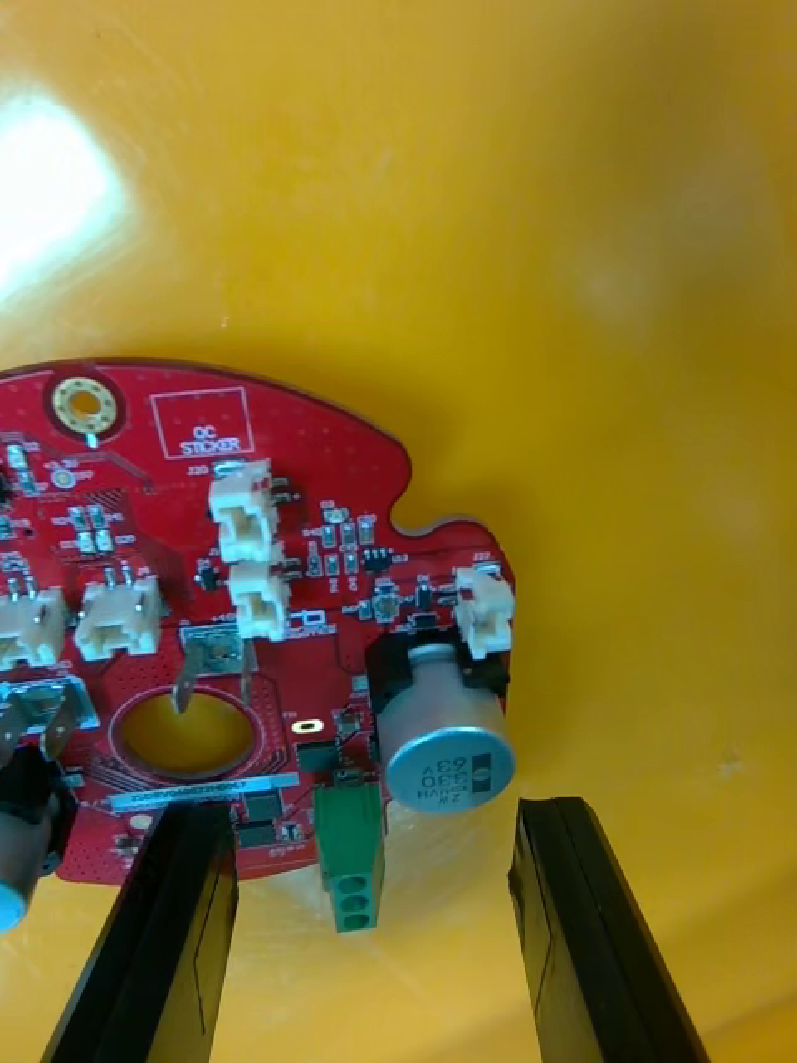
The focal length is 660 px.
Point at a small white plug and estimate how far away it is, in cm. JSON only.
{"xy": [485, 610], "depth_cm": 7.8}
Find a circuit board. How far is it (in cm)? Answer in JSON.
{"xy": [103, 477], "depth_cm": 7.1}
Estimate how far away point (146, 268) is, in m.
0.07
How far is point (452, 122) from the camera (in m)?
0.07
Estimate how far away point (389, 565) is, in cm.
8.1
